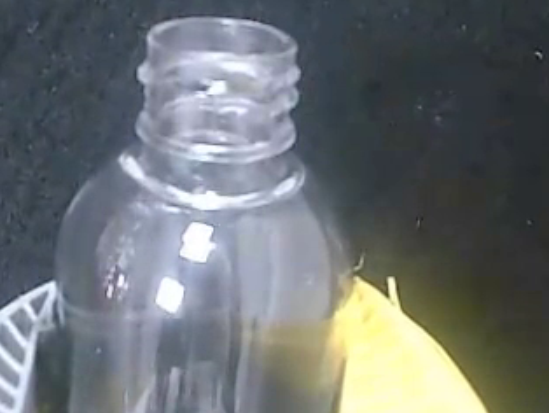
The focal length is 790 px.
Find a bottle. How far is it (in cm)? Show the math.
Pixel: (203, 263)
Edge pixels: (62, 321), (329, 321)
Size in the image = 329 − 62 = 267 px
Actual size ≈ 3.6 cm
Distance = focal length × actual size / size in the image = 790 × 3.6 / 267 = 10.7 cm
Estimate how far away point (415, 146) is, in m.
0.174
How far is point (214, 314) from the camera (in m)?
0.101
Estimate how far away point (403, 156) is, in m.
0.173
